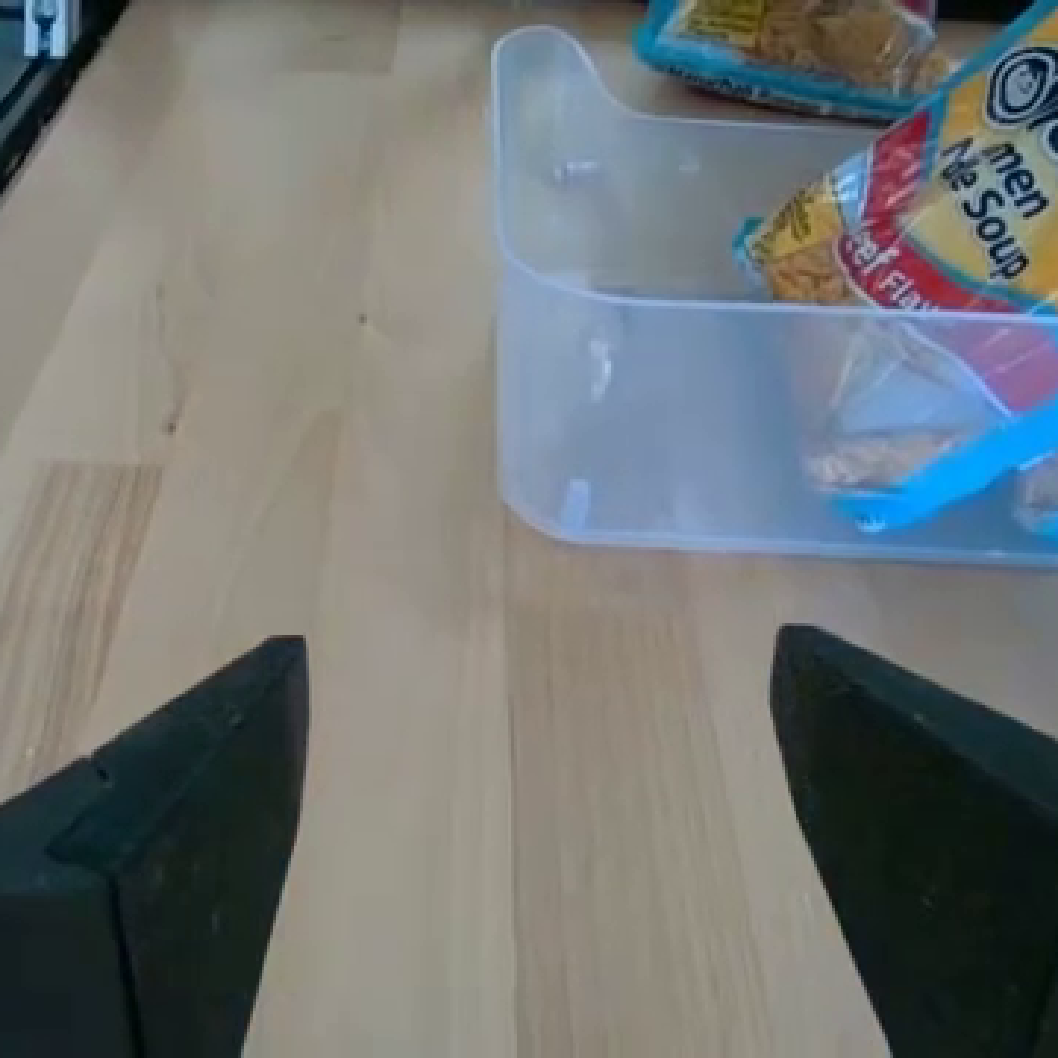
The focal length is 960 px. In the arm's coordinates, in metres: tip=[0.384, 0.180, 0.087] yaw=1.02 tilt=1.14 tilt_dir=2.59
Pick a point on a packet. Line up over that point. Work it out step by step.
Packet: pixel (1021, 207)
Spot straight below the gripper: (498, 994)
Gap right in the image ≈ 0.123 m
Gap up in the image ≈ 0.145 m
Image right, in the arm's axes = (cos(yaw), sin(yaw)) = (cos(1.02), sin(1.02)) = (0.523, 0.852)
Image up, in the arm's axes = (-sin(yaw), cos(yaw)) = (-0.852, 0.523)
Move = gap right × image right + gap up × image up = 0.123 × (0.523, 0.852) + 0.145 × (-0.852, 0.523) = (-0.059, 0.181) m
Target = tip + move = (0.384, 0.180) + (-0.059, 0.181) = (0.325, 0.361) m
Length of the move = √((-0.059)² + 0.181²) = 0.190 m
Already lined up (within 0.02 m)? 0.190 ≥ 0.02, so no
